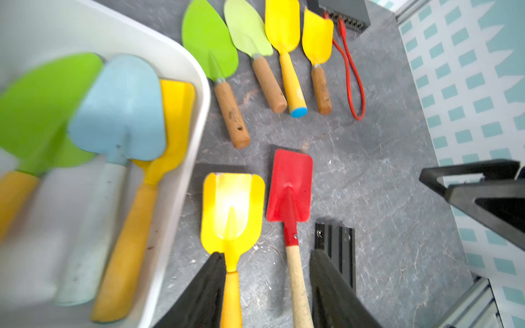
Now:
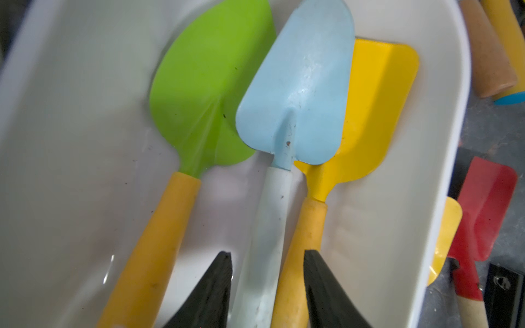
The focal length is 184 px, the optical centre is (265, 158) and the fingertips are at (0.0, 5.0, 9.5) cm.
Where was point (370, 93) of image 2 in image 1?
[179, 111]
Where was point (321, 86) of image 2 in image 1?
[140, 109]
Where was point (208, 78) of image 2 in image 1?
[47, 106]
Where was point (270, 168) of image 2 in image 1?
[104, 164]
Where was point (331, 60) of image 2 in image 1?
[142, 92]
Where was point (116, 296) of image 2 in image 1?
out of view
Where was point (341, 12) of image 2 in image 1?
[142, 63]
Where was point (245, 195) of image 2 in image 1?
[87, 188]
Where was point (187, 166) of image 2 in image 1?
[23, 167]
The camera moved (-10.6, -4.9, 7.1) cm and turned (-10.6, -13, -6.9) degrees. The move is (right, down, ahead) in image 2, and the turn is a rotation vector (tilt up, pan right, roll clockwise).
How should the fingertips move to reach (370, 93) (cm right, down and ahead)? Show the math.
Same point in image 1: (179, 111)
Lens distortion: small
With the camera's turn undone = (179, 111) rotated by (10.6, 13, 6.9) degrees = (230, 70)
Shift in x = 230 - 370 = -140 px
Pixels from centre = 230 - 265 = -35 px
Depth = (focal length * move right - pixels from centre * move ahead) / shift = (184 * (-10.6) - (-35) * 7.1) / (-140) = (-1950.4 - (-248.5)) / (-140) = -1701.9 / (-140) = 12.2 cm
Right of the camera: about 7.0 cm
Down from the camera: about -4.1 cm
From the fingertips = (right, down, depth) - fingertips = (7.0, -4.1, 12.2) - (0.0, 5.0, 9.5) = (7.0, -9.1, 2.7) cm
Between the fingers? no
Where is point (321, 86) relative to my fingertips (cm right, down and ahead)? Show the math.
Same point in image 1: (140, 109)
Lens distortion: small
With the camera's turn undone = (140, 109) rotated by (10.6, 13, 6.9) degrees = (195, 66)
Shift in x = 195 - 321 = -126 px
Pixels from centre = 195 - 265 = -70 px
Depth = (focal length * move right - pixels from centre * move ahead) / shift = (184 * (-10.6) - (-70) * 7.1) / (-126) = (-1950.4 - (-497)) / (-126) = -1453.4 / (-126) = 11.5 cm
Right of the camera: about 3.5 cm
Down from the camera: about -4.3 cm
From the fingertips = (right, down, depth) - fingertips = (3.5, -4.3, 11.5) - (0.0, 5.0, 9.5) = (3.5, -9.3, 2.0) cm
Between the fingers? no
